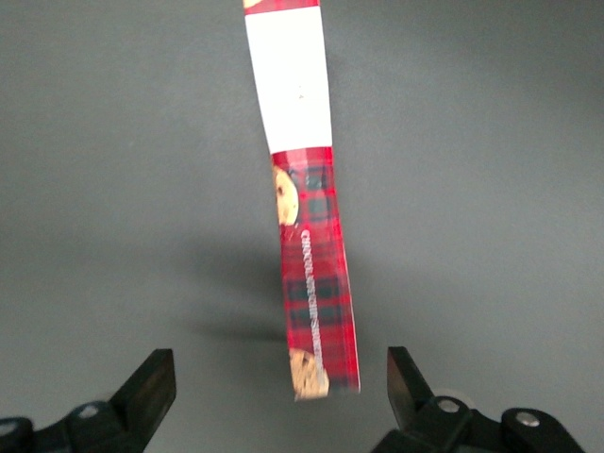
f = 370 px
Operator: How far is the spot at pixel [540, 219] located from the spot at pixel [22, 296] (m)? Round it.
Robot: 0.44
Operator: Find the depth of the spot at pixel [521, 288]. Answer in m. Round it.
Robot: 0.30
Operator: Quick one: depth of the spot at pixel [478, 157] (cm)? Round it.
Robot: 29
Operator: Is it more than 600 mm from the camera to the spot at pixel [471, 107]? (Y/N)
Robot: N
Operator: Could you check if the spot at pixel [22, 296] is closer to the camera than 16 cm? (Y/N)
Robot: N
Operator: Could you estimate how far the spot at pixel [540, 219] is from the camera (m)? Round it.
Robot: 0.30
